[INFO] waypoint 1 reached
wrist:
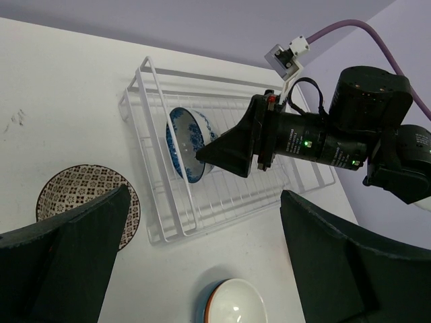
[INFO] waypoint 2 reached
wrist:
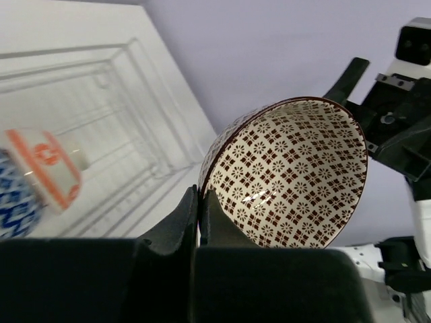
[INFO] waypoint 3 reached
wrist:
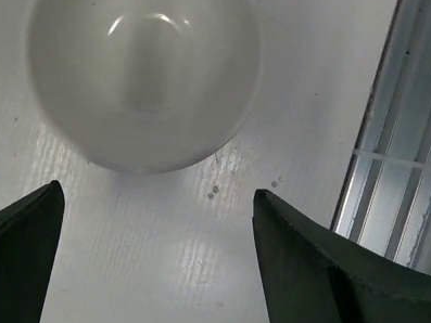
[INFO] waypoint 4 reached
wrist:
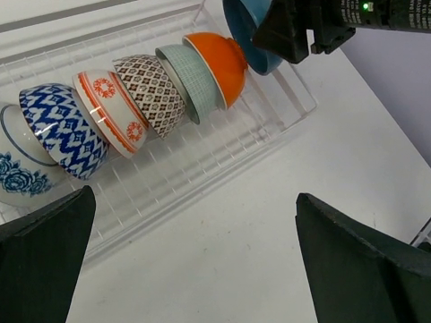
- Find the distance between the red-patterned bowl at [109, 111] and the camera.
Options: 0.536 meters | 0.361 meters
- 0.361 meters
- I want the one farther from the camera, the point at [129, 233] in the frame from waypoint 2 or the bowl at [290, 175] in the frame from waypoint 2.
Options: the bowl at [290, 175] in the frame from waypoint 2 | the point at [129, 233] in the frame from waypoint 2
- the point at [129, 233] in the frame from waypoint 2
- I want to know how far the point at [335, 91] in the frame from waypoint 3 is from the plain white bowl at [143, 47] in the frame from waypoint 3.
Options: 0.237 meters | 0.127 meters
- 0.127 meters
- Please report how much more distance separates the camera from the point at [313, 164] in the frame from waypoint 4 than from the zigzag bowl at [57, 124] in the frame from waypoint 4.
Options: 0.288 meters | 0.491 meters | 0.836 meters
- 0.288 meters
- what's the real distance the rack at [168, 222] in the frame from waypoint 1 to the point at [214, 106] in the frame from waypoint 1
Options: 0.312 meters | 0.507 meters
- 0.312 meters
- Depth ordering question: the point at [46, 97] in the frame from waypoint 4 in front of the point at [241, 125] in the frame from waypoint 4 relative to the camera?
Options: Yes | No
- Yes
